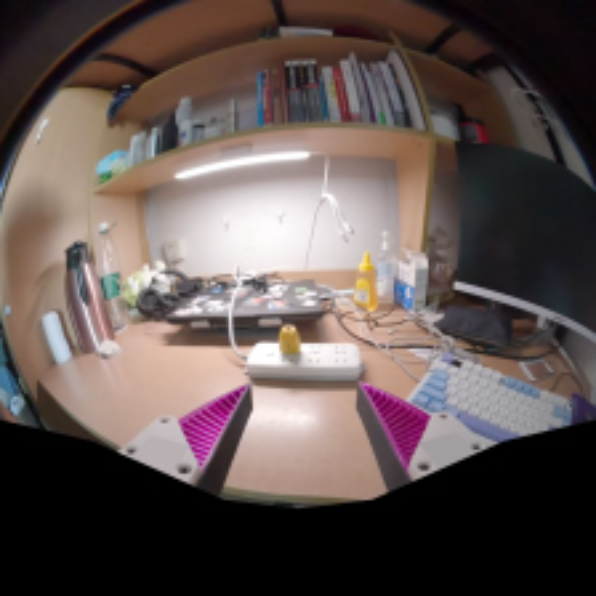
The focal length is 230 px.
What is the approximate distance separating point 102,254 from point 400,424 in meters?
0.753

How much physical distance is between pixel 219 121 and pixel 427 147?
23.12 inches

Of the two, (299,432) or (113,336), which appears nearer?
(299,432)

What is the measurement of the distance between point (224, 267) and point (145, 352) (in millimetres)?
541

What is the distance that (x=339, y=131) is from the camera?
0.418 metres

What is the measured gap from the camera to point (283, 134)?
43.1 cm

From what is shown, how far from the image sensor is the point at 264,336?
0.491 meters

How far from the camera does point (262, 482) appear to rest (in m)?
0.180

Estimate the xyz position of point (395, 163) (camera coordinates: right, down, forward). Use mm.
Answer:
(376, -521, 739)

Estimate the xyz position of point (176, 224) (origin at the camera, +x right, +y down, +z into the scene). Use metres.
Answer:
(-0.509, -0.304, 0.847)

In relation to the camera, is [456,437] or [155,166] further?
[155,166]

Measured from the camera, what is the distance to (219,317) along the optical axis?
18.16 inches

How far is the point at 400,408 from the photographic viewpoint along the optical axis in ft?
0.357

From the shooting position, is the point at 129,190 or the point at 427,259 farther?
the point at 129,190

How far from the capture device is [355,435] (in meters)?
0.239

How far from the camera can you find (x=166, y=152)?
419mm

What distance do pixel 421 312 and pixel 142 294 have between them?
78.3 cm

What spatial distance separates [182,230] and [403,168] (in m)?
0.854

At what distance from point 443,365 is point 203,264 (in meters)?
0.899

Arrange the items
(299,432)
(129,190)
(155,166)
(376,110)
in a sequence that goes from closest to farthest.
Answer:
(299,432), (376,110), (155,166), (129,190)

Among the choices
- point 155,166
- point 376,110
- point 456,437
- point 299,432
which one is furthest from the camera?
point 155,166

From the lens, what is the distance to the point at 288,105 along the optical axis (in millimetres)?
416

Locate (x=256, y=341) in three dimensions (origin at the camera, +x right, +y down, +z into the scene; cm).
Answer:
(-8.7, 9.3, 47.4)
